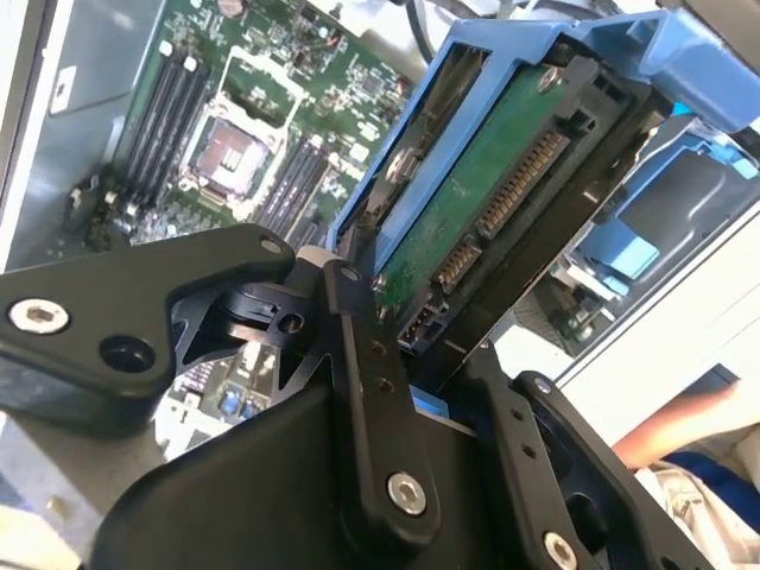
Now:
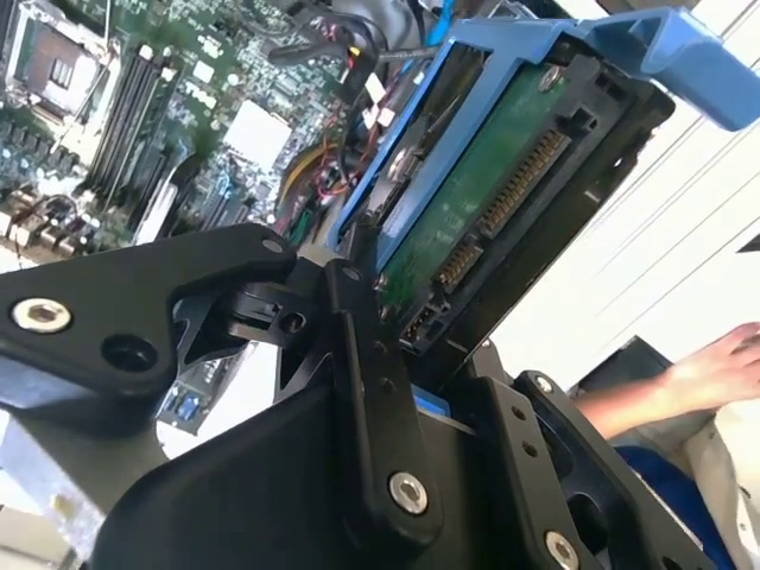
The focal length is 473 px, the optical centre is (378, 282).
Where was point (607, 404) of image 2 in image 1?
[672, 415]
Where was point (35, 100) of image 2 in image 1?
[203, 182]
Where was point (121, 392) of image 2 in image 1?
on the gripper
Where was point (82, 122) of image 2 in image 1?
[243, 199]
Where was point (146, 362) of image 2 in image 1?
on the gripper
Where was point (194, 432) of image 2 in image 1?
hidden
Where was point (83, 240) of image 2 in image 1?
hidden
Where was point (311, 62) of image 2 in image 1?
hidden
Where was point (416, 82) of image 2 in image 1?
hidden
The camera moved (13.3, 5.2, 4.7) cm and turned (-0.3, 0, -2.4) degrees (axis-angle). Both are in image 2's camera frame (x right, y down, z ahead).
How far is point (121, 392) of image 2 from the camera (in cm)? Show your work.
Match in image 1: it moves with the camera, so can't triangulate
Estimated depth ~ 6.2 cm
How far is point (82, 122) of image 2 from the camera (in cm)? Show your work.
Match in image 1: (243, 199)
Lens distortion: small
Without the rotation = (243, 199) rotated by (0.3, 0, 2.4) degrees = (247, 191)
Shift in x = 247 - 82 = 165 px
Pixels from centre = 247 - 378 = -131 px
Depth = (focal length * move right - pixels from centre * move ahead) / shift = (473 * 13.3 - (-131) * 4.7) / 165 = (6290.9 - (-615.7)) / 165 = 6906.6 / 165 = 41.9 cm
